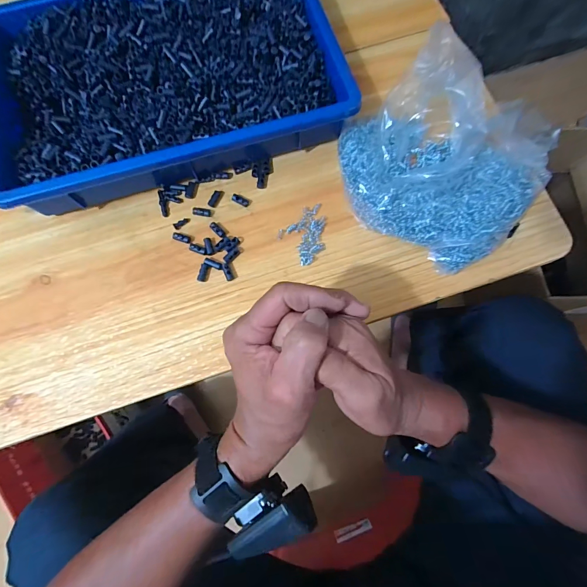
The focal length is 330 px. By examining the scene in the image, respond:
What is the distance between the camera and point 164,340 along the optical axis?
0.346 m

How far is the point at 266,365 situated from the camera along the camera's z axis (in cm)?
21.9

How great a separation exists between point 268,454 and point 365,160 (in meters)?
0.292

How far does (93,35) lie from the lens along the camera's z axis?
1.222 feet

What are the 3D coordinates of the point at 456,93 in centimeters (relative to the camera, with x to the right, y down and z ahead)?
(15.1, -18.6, 31.1)

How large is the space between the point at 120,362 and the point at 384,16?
521 millimetres

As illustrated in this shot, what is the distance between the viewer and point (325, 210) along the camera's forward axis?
0.367 metres

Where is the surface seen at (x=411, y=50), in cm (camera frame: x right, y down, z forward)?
(14.4, -29.5, 40.6)

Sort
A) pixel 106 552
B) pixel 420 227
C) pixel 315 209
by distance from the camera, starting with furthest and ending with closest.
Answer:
pixel 315 209
pixel 420 227
pixel 106 552

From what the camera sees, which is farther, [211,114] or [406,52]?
[406,52]

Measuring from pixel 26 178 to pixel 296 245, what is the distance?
0.272 m

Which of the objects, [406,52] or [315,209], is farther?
[406,52]

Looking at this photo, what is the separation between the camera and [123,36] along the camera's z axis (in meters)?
0.368

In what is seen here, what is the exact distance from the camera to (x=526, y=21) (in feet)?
2.940

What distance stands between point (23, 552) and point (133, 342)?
216 mm

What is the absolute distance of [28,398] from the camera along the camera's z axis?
12.99 inches

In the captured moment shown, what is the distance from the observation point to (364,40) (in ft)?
1.390

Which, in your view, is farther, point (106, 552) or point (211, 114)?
point (211, 114)

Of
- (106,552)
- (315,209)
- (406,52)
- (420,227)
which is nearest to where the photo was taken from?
(106,552)

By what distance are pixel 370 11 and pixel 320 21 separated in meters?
0.123

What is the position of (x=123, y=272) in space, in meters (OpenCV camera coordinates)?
(-0.181, -0.022, 0.356)

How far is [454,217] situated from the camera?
0.322 m

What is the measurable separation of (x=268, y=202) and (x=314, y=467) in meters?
0.660
